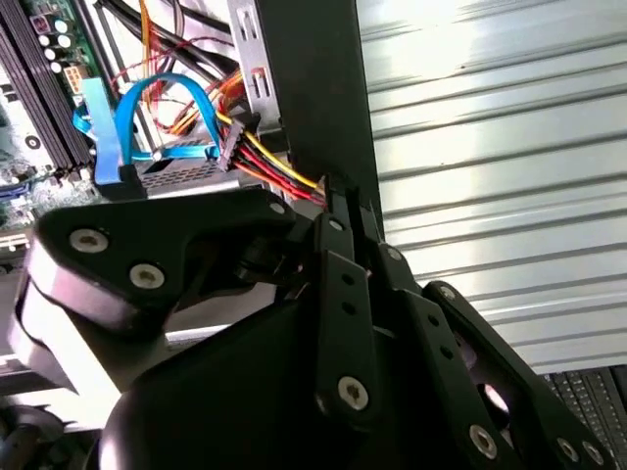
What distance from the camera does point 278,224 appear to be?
11.1cm

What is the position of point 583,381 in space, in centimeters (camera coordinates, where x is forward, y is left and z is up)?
(51.3, -36.3, -19.9)

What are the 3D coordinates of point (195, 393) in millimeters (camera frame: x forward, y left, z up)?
(62, 19, -26)

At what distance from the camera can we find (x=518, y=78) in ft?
1.028

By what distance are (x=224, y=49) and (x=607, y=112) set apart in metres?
0.322

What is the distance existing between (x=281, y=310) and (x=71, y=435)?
62.5 cm

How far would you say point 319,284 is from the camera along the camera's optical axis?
9.2cm

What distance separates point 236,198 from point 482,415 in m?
0.077

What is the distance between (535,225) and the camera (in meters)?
0.381

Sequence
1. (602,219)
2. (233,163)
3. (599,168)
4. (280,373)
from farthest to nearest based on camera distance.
(602,219), (599,168), (233,163), (280,373)

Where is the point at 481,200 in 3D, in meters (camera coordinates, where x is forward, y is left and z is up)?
(0.368, -0.161, 0.031)

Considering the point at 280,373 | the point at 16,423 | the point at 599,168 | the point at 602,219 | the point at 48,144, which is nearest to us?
the point at 280,373

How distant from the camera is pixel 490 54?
0.304 meters

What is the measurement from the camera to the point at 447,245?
15.47 inches

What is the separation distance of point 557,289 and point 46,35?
0.523 metres

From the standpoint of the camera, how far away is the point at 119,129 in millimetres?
136

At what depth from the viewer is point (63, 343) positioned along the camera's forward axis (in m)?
0.073

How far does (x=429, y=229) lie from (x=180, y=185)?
0.839 ft

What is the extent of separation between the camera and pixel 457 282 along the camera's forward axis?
16.30 inches

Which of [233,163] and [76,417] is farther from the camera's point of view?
[76,417]

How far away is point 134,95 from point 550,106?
12.78 inches

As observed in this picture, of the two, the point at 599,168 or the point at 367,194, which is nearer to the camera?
the point at 367,194

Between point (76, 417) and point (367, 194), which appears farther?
point (76, 417)
